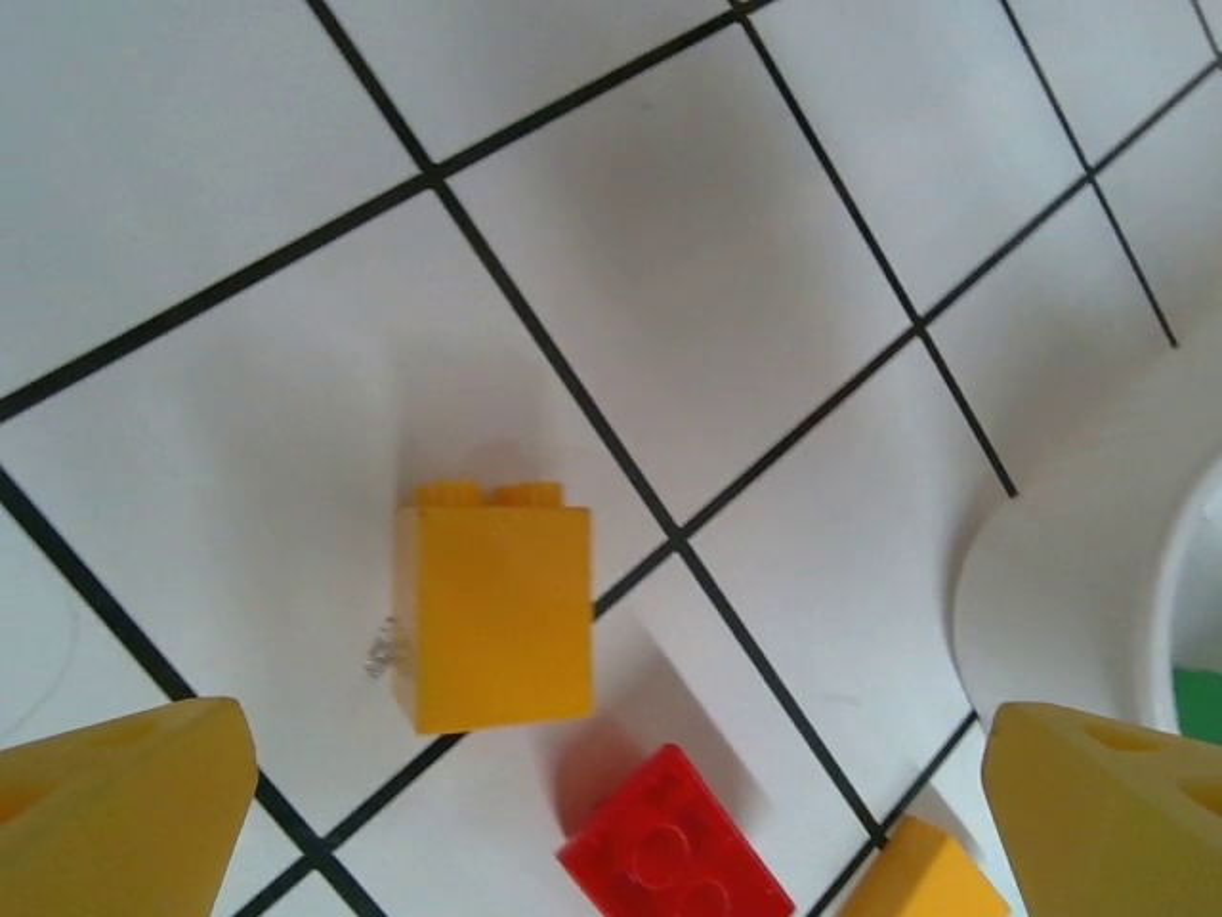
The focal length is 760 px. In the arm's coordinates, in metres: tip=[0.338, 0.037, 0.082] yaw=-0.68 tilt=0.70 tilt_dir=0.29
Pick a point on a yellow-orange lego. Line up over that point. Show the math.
Yellow-orange lego: pixel (493, 610)
Where the gripper would land: (509, 677)
Gap right in the image: about -0.003 m
Gap up in the image: about 0.012 m
Image right, in the arm's axes = (cos(yaw), sin(yaw)) = (cos(-0.68), sin(-0.68)) = (0.778, -0.629)
Image up, in the arm's axes = (-sin(yaw), cos(yaw)) = (0.629, 0.778)
Move = gap right * image right + gap up * image up = -0.003 * (0.778, -0.629) + 0.012 * (0.629, 0.778) = (0.005, 0.011) m
Target = tip + move = (0.338, 0.037) + (0.005, 0.011) = (0.343, 0.048) m
Distance to move = sqrt(0.005^2 + 0.011^2) = 0.012 m
Lined up to begin with (within 0.02 m)? 0.012 < 0.02, so yes
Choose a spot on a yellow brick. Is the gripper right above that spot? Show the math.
Yellow brick: pixel (923, 877)
Where the gripper would land: (509, 677)
Gap right in the image: about 0.112 m
Gap up in the image: about -0.060 m
Image right, in the arm's axes = (cos(yaw), sin(yaw)) = (cos(-0.68), sin(-0.68)) = (0.778, -0.629)
Image up, in the arm's axes = (-sin(yaw), cos(yaw)) = (0.629, 0.778)
Move = gap right * image right + gap up * image up = 0.112 * (0.778, -0.629) + (-0.060) * (0.629, 0.778) = (0.049, -0.117) m
Target = tip + move = (0.338, 0.037) + (0.049, -0.117) = (0.387, -0.080) m
Distance to move = sqrt(0.049^2 + (-0.117)^2) = 0.127 m
Lined up (within 0.02 m)? 0.127 >= 0.02, so no
